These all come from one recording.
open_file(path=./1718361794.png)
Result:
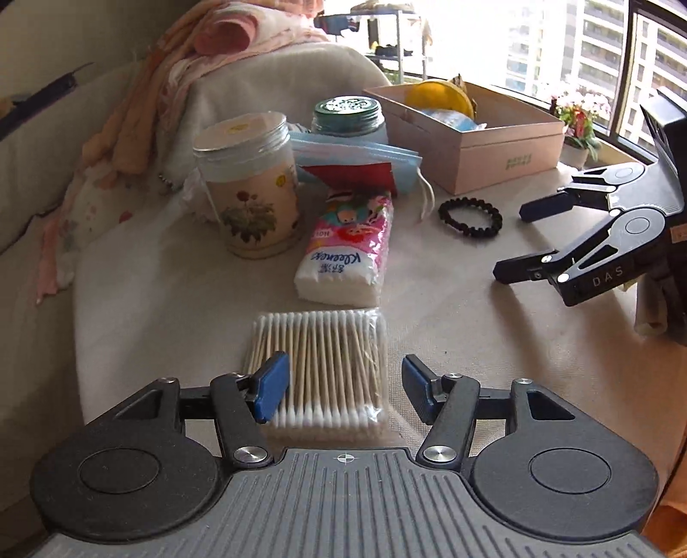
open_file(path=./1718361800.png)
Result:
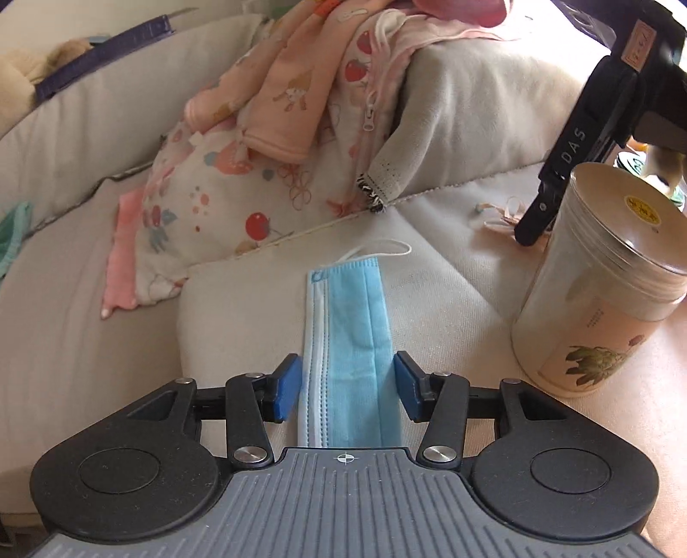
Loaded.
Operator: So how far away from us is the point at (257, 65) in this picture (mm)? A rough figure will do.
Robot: The depth is 310 mm.
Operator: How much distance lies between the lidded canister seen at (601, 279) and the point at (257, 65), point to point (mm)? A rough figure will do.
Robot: Roughly 395 mm.
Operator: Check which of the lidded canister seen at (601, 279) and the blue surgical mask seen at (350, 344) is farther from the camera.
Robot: The blue surgical mask is more distant.
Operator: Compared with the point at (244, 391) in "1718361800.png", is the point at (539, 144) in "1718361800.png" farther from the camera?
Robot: yes
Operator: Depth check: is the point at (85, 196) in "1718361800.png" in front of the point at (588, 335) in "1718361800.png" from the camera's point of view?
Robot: no
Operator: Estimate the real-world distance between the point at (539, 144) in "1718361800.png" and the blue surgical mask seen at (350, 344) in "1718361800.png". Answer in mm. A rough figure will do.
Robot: Estimated: 296 mm.
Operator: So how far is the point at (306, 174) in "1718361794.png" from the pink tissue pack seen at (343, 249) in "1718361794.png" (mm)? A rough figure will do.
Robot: roughly 99 mm
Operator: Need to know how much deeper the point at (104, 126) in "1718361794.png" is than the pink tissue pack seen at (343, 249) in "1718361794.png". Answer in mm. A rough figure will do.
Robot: 207 mm.
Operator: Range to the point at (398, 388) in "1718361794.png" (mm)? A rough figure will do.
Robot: I'd estimate 177 mm.
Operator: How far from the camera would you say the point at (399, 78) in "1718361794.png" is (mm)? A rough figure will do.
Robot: About 1849 mm.
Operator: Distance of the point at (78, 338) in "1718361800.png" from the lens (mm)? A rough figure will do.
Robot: Estimated at 284 mm.
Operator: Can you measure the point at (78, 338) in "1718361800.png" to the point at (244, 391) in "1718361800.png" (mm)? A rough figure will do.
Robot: Best guess: 352 mm.
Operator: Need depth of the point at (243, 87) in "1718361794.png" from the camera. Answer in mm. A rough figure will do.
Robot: 325 mm or so.
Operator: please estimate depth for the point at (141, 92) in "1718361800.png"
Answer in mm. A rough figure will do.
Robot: Maybe 506 mm.
